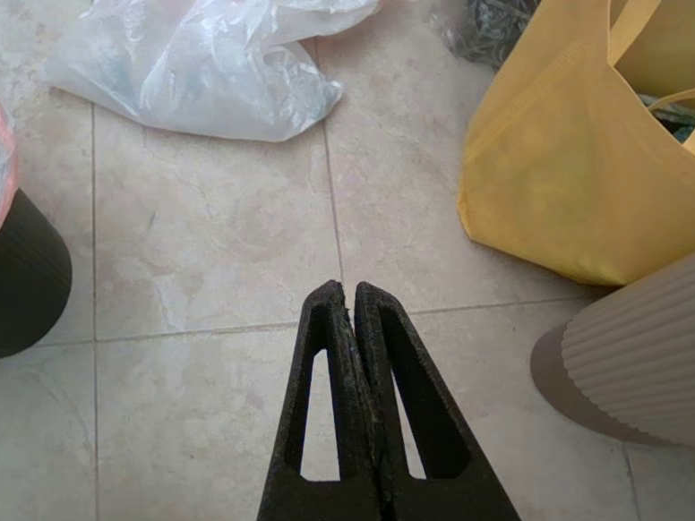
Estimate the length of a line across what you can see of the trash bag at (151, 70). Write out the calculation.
Physical size ≈ 34.0 cm
Edges: (44, 70), (318, 70)
Size in pixels = 318 - 44 = 274 px
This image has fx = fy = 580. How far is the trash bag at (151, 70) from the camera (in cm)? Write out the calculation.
Depth = focal length * physical size / size in pixels = 580 * 34.0 / 274 = 72.0 cm
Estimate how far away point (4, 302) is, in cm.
57.6
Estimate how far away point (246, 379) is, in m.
0.680
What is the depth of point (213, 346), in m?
0.688
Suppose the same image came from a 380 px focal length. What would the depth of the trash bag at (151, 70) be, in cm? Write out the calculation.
Depth = focal length * physical size / size in pixels = 380 * 34.0 / 274 = 47.2 cm
